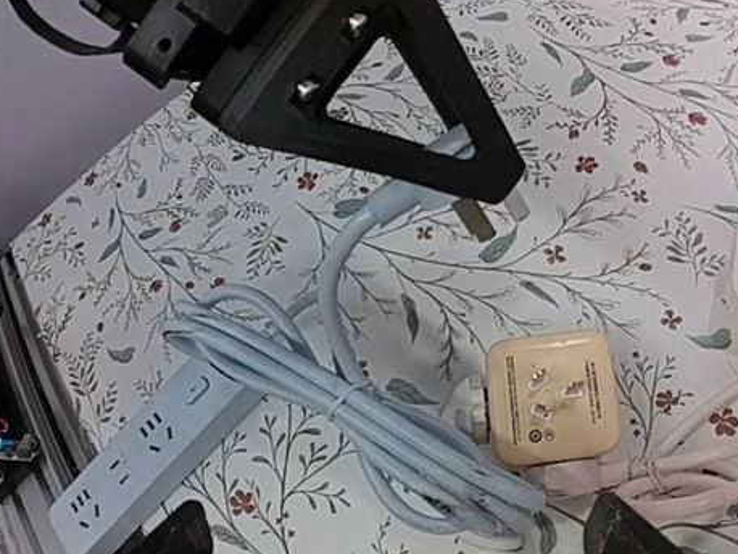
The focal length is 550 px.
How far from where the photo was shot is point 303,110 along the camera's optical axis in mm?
135

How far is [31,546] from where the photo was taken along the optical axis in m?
0.30

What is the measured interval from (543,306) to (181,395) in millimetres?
224

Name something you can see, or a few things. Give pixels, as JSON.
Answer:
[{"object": "trailing cable", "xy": [331, 285]}]

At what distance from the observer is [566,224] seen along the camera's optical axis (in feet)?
1.10

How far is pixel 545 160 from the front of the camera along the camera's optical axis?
14.53 inches

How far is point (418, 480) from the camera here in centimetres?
20.3

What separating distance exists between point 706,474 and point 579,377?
10.2 centimetres

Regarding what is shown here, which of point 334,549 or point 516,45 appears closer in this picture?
point 334,549

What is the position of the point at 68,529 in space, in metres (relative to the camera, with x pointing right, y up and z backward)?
(-0.190, -0.160, -0.287)

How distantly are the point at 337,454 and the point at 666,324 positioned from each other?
202mm

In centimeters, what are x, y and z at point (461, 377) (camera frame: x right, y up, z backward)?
(5.2, -5.7, -30.3)

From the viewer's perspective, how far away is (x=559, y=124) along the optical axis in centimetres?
38.2

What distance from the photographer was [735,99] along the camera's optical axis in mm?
353

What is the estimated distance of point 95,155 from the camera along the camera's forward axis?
1.841 feet

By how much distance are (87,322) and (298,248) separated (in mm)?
185

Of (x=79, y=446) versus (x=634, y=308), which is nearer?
(x=634, y=308)

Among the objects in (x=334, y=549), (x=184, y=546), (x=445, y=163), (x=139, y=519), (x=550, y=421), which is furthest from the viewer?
(x=139, y=519)
